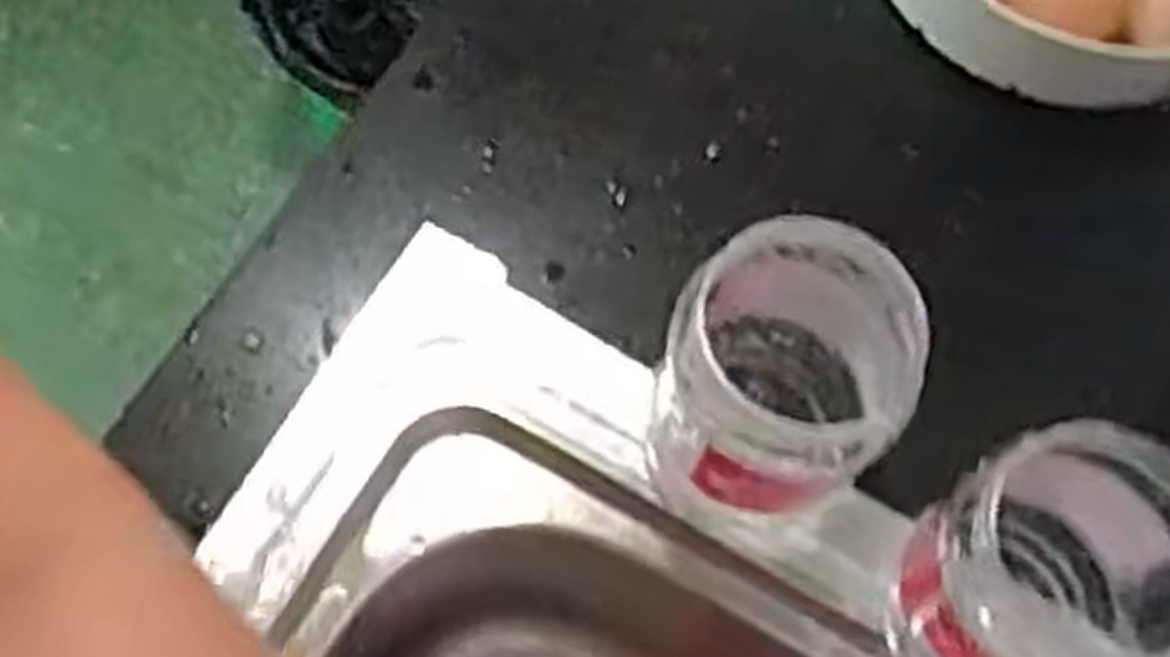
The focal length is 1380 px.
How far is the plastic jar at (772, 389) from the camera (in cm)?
55.8
